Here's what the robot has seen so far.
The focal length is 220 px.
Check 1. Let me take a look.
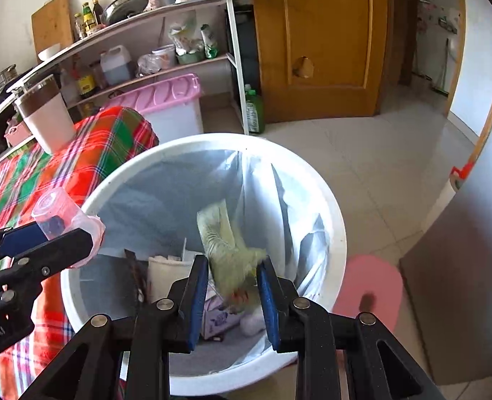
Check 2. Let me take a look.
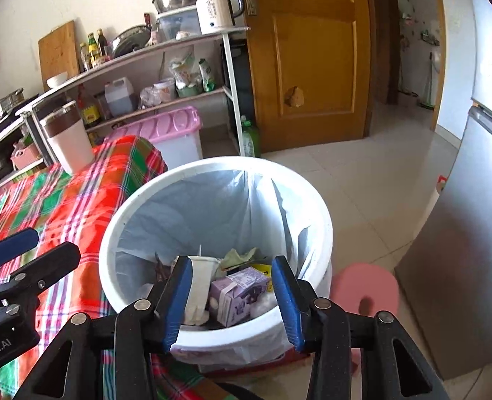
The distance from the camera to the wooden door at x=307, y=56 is 95.9 cm.
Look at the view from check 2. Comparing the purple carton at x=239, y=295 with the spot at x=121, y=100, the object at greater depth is the spot at x=121, y=100.
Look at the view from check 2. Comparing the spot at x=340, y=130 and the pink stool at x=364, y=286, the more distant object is the spot at x=340, y=130.
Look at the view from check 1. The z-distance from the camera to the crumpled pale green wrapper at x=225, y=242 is 12.3 cm.
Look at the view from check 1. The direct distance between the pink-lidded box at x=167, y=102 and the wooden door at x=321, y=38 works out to 81.3 cm.
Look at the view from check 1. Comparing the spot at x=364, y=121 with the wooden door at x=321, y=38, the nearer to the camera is the wooden door at x=321, y=38.
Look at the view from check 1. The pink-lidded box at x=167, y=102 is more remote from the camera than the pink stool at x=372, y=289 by 36.5 cm.
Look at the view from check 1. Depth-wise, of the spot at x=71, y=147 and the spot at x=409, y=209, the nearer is the spot at x=71, y=147.
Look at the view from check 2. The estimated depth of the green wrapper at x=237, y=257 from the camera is 28.0 cm.
